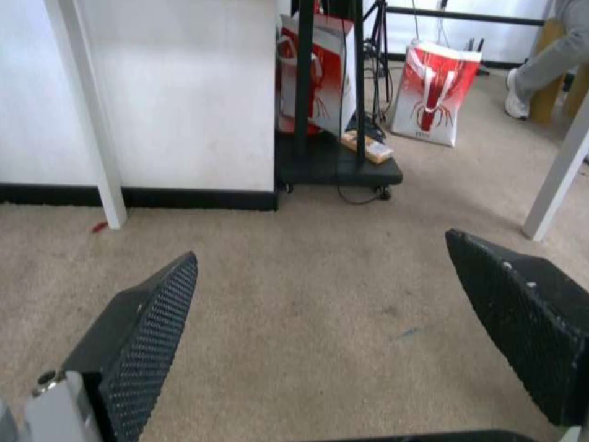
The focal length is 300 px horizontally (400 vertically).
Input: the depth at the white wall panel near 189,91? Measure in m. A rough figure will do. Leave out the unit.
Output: 0.76
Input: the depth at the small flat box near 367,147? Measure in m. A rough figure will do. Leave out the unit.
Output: 1.04
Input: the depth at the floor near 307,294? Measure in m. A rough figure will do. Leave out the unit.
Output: 0.69
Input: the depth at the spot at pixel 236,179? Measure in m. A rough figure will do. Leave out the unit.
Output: 0.87
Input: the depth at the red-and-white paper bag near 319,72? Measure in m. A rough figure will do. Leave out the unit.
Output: 0.96
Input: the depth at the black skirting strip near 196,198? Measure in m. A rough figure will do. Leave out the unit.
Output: 0.88
